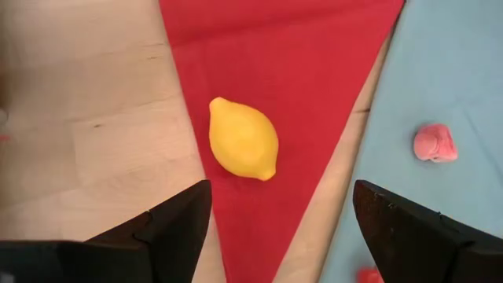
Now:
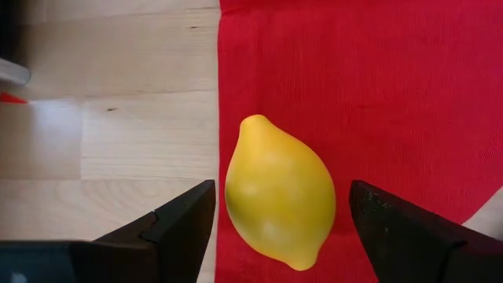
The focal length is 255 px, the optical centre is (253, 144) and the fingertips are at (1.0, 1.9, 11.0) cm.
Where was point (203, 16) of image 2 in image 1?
[157, 49]
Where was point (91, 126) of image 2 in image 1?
[82, 143]
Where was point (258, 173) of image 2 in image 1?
[229, 126]
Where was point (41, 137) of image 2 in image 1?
[32, 162]
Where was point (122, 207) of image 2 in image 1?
[126, 195]
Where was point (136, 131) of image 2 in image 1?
[123, 137]
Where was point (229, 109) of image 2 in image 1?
[192, 105]
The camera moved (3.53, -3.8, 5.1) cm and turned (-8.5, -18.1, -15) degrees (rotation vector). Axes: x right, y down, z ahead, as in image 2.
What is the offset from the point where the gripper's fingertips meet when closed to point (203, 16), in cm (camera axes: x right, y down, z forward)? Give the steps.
Same point in image 1: (157, 49)
Lens distortion: small
Corrected for the turn = (157, 49) rotated by (8.5, 18.1, 15) degrees = (270, -3)
Shift in x = 270 − 203 = 67 px
Pixels from centre = 270 − 253 = 17 px
Depth = (focal length × move right − pixels from centre × move ahead) / shift = (255 × 3.53 − 17 × 5.1) / 67 = (900.15 − 86.7) / 67 = 813.45 / 67 = 12.1 cm
Right of the camera = (x − centre x) × depth / focal length = (203 − 253) × 12.1 / 255 = -2.4 cm
Down from the camera = (y − centre y) × depth / focal length = (16 − 144) × 12.1 / 255 = -6.1 cm
From the fingertips = (right, down, depth) − fingertips = (-2.4, -6.1, 12.1) − (1.0, 1.9, 11.0) = (-3.4, -8.0, 1.1) cm
Would closing now pinch that exact spot? no
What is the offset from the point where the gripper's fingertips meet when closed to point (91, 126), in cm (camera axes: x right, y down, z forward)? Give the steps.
Same point in image 1: (82, 143)
Lens distortion: small
Corrected for the turn = (82, 143) rotated by (8.5, 18.1, 15) degrees = (188, 78)
Shift in x = 188 − 91 = 97 px
Pixels from centre = 188 − 253 = -65 px
Depth = (focal length × move right − pixels from centre × move ahead) / shift = (255 × 3.53 − (-65) × 5.1) / 97 = (900.15 − (-331.5)) / 97 = 1231.65 / 97 = 12.7 cm
Right of the camera = (x − centre x) × depth / focal length = (91 − 253) × 12.7 / 255 = -8.1 cm
Down from the camera = (y − centre y) × depth / focal length = (126 − 144) × 12.7 / 255 = -0.9 cm
From the fingertips = (right, down, depth) − fingertips = (-8.1, -0.9, 12.7) − (1.0, 1.9, 11.0) = (-9.1, -2.8, 1.7) cm
Would closing now pinch that exact spot? no
